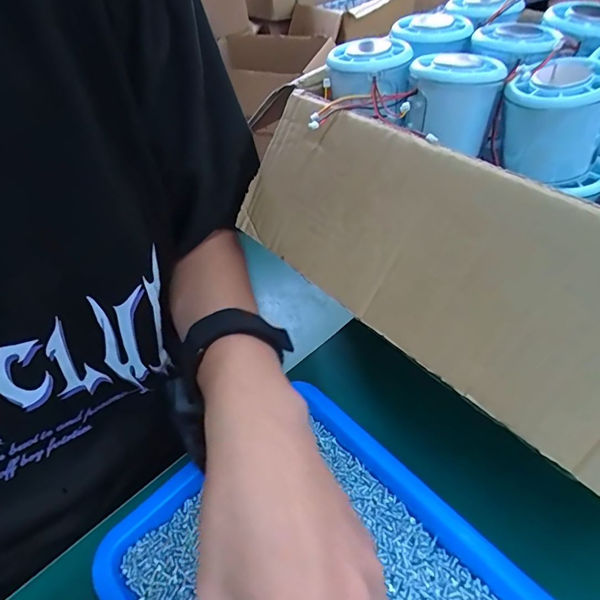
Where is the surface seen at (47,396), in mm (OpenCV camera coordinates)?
(-161, 62, 271)

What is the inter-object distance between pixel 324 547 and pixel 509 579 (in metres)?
0.12

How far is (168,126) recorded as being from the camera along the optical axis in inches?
9.14

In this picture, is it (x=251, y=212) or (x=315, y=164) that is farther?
(x=251, y=212)

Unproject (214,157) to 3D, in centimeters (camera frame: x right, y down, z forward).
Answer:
(-5.7, -9.5, 28.2)

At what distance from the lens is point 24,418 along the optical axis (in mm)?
270

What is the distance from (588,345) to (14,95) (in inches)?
10.29

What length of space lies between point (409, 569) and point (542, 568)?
0.08 meters

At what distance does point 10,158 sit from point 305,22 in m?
2.19

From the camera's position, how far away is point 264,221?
298 millimetres

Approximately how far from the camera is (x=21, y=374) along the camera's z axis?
25.3 centimetres

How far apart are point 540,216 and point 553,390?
3.13 inches

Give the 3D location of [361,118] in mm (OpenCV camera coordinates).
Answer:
(37, -109, 254)

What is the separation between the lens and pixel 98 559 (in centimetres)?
24.2

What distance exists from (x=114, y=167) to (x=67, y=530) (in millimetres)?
280

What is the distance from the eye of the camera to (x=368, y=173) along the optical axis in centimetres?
24.5

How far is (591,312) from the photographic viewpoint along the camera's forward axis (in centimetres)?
18.2

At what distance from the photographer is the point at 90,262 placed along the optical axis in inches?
9.29

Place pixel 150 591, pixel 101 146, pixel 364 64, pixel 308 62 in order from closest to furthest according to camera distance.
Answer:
pixel 101 146, pixel 150 591, pixel 364 64, pixel 308 62

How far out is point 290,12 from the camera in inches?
80.51

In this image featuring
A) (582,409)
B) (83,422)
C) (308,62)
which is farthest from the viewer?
(308,62)

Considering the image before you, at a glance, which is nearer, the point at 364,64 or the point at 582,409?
the point at 582,409

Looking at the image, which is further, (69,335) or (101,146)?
(69,335)
